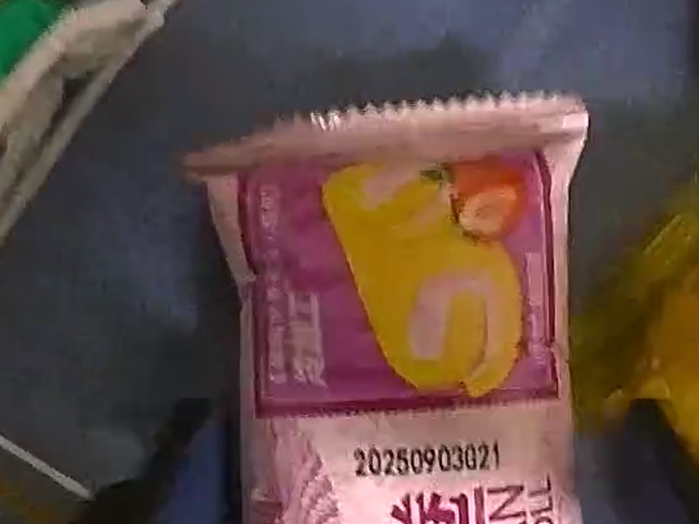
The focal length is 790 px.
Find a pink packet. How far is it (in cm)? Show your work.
Pixel: (392, 242)
Edges: (244, 438), (569, 416)
Apparent size = √((569 - 244)² + (438 - 416)²) = 326 px
True size ≈ 4.5 cm
Distance from the camera = focal length × true size / apparent size = 790 × 4.5 / 326 = 10.9 cm
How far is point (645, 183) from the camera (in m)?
0.158
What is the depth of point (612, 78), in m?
0.163
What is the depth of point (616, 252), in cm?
15.3
